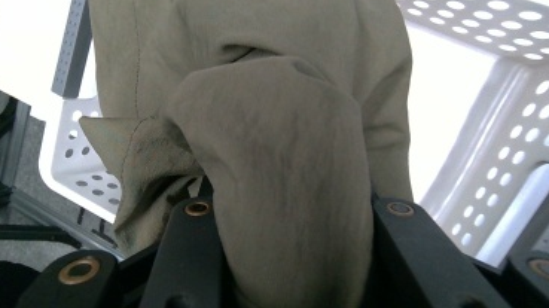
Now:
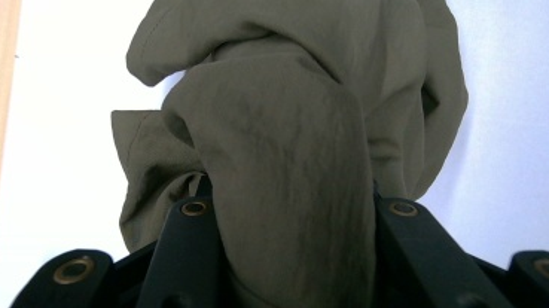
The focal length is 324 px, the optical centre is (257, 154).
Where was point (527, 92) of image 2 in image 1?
out of view
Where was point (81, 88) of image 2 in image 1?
out of view
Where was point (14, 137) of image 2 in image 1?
out of view
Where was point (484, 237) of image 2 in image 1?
out of view
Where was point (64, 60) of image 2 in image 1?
out of view
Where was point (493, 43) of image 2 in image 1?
out of view
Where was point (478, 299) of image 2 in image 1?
on the gripper
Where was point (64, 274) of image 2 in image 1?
on the gripper
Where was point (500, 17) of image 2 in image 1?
out of view
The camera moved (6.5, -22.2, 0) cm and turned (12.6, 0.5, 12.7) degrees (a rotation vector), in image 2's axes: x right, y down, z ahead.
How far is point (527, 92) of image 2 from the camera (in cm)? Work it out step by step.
In image 1: out of view, so can't triangulate
Depth ≈ 21.5 cm
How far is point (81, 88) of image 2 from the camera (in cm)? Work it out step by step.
In image 1: out of view, so can't triangulate
Depth ≈ 28.8 cm
